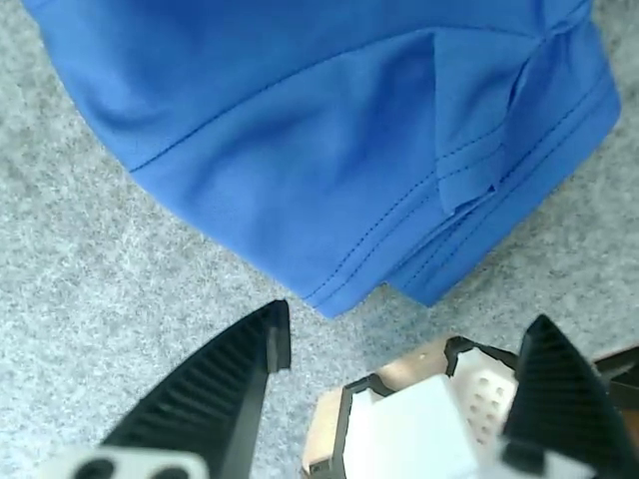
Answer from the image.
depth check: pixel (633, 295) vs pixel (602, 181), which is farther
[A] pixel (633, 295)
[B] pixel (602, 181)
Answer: A
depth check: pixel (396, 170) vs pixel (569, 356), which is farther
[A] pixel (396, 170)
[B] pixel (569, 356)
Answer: A
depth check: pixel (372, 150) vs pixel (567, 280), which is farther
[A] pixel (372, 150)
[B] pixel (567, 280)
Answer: B
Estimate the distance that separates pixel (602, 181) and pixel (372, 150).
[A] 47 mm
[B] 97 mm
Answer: B
